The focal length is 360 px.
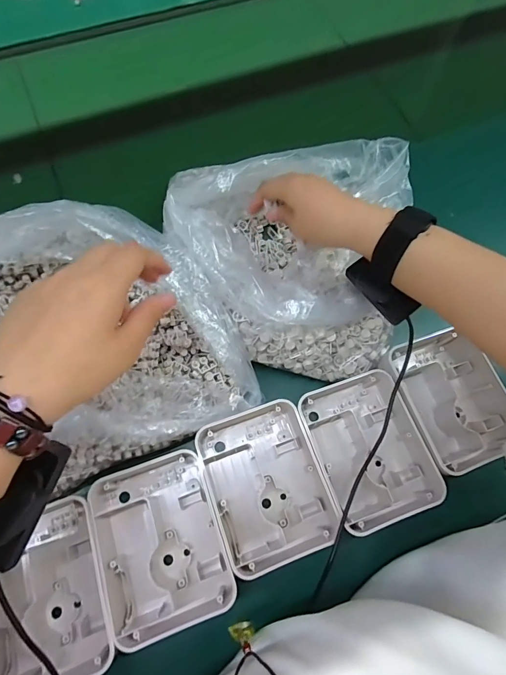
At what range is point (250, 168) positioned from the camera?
14.23 inches

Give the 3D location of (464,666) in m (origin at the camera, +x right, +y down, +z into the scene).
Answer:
(0.104, 0.162, 0.178)

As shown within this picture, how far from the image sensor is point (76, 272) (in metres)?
0.21

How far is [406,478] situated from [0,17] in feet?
2.90

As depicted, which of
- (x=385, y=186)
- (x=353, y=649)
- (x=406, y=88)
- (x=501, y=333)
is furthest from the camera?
(x=406, y=88)

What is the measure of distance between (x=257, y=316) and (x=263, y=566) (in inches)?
8.50

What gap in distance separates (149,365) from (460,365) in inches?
12.63

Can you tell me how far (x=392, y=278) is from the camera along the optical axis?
12.15 inches

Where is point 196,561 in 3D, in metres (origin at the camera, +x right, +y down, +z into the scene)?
(-0.050, 0.198, 0.324)

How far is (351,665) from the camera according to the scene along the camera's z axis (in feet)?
0.65

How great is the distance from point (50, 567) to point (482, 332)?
16.11 inches

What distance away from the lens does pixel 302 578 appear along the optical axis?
35.0 centimetres

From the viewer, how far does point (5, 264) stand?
0.34m

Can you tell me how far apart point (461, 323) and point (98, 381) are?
0.27 meters

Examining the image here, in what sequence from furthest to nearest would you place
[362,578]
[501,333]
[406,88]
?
[406,88] > [362,578] > [501,333]

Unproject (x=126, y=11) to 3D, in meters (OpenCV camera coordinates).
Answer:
(-0.214, -0.552, 0.621)

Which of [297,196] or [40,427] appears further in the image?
[297,196]

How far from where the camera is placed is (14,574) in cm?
30.6

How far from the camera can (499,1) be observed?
2.600 feet

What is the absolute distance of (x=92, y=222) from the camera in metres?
0.30

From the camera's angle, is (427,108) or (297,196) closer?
(297,196)

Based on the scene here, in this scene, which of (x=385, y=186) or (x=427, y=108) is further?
(x=427, y=108)

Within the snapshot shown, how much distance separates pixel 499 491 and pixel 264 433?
8.20 inches
